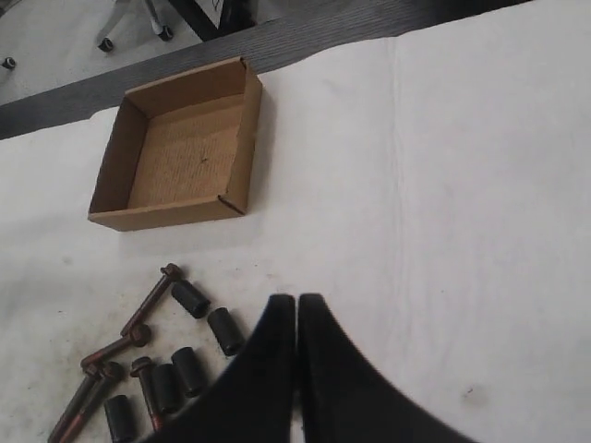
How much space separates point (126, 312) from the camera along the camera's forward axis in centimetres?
41.3

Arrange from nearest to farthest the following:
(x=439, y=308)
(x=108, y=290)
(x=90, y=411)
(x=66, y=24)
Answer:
1. (x=439, y=308)
2. (x=90, y=411)
3. (x=108, y=290)
4. (x=66, y=24)

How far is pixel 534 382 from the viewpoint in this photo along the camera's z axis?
0.847ft

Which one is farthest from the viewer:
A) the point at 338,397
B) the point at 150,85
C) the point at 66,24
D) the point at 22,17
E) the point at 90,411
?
the point at 22,17

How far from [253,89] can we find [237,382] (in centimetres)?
38.8

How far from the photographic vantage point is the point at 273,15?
1.633m

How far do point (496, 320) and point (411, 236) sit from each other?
78 millimetres

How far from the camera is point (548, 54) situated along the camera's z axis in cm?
34.0

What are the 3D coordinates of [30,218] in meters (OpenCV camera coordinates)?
(-0.313, 0.021, 0.539)

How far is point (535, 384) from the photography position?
25.8 cm

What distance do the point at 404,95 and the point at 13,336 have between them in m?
0.450

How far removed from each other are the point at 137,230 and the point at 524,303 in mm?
348

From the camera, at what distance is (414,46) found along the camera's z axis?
401mm

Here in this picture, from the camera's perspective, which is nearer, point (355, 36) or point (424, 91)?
point (424, 91)

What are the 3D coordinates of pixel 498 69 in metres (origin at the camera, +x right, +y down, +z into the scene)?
(0.157, -0.102, 0.354)

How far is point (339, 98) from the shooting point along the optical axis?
1.356ft

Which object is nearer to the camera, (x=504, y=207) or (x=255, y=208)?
(x=504, y=207)

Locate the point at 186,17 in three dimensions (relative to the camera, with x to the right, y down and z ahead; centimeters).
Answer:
(-34.7, -58.0, 143.9)

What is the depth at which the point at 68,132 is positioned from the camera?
1.929 feet

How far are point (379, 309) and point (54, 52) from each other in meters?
2.504

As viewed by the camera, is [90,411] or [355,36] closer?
[90,411]

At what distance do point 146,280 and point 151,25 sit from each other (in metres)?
1.858

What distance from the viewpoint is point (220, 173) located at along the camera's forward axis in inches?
17.20
